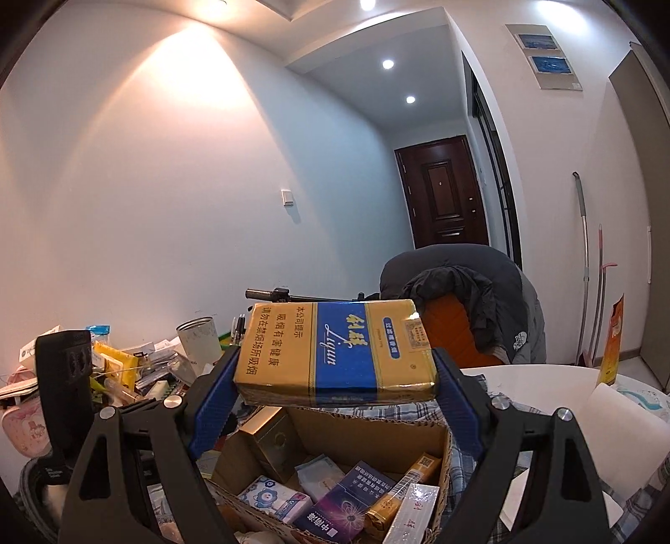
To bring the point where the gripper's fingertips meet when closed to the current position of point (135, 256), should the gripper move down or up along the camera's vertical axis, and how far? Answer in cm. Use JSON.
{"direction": "up", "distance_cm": 11.3}

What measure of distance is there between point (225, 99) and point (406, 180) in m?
3.31

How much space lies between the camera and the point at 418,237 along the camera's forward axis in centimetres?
390.9

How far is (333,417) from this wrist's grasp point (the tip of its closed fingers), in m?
0.15

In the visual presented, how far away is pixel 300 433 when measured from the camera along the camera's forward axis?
0.869 feet

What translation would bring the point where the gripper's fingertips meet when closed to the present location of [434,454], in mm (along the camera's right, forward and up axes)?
(95, 61, -131)

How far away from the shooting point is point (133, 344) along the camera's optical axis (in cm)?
63.4

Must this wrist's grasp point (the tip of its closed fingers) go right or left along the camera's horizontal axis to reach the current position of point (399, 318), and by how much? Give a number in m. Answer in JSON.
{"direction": "right", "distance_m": 0.031}

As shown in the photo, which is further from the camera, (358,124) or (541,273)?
(358,124)

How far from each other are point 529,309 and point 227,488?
0.72 meters

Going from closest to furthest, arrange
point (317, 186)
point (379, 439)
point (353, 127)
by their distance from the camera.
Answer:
point (379, 439) → point (317, 186) → point (353, 127)

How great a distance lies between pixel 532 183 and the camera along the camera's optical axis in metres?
0.96

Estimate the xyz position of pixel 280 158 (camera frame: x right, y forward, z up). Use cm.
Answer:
(-31.5, 138.3, 71.6)

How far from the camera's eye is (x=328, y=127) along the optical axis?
192.9 centimetres

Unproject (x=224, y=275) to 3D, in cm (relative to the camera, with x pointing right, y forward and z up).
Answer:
(-46.1, 101.6, 1.8)

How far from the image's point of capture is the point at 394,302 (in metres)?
0.13

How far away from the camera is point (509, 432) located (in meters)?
0.05

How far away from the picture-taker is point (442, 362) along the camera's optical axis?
0.10 m

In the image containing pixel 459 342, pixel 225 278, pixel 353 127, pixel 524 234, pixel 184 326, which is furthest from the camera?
pixel 353 127

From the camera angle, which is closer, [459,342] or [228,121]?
[459,342]

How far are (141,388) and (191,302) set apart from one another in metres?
0.45

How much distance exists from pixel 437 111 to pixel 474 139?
2.475 ft

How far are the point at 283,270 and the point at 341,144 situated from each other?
1430 mm

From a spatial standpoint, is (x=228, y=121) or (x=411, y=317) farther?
(x=228, y=121)

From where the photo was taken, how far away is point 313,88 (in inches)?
70.04

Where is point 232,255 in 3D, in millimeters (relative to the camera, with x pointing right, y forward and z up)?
(-443, 1060, 104)

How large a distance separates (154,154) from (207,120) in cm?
35.1
